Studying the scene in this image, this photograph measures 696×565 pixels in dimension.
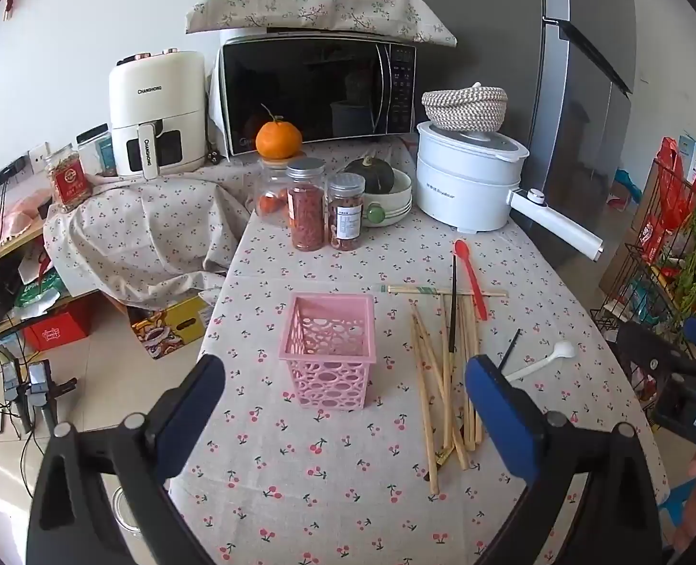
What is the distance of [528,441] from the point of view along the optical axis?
5.9 centimetres

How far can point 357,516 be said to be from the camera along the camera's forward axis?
19.8 cm

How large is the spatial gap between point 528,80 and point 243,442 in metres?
0.84

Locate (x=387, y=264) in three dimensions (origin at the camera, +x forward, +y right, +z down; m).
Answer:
(0.467, 0.062, -0.029)

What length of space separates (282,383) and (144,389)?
540mm

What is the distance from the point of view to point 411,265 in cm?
46.6

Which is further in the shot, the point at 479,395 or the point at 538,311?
the point at 538,311

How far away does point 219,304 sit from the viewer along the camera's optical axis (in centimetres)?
38.8

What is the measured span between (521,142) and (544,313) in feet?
1.44

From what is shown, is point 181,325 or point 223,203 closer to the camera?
point 223,203

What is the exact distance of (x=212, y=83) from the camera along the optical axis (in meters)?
0.48

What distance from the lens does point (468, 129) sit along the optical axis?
452 mm

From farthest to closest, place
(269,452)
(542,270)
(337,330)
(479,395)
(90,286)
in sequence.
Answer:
1. (90,286)
2. (542,270)
3. (337,330)
4. (269,452)
5. (479,395)

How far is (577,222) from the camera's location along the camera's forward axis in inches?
31.95

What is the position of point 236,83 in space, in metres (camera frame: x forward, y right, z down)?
(0.434, -0.210, -0.376)

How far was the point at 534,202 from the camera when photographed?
1.441 feet

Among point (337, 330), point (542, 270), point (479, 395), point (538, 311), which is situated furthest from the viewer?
point (542, 270)

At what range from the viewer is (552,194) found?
1.952 ft

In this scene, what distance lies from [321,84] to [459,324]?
0.53 m

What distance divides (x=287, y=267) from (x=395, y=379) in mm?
241

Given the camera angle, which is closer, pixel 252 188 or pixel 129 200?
pixel 129 200

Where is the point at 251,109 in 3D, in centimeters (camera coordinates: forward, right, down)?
(48.4, -19.0, -33.9)

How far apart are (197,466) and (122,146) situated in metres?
0.62
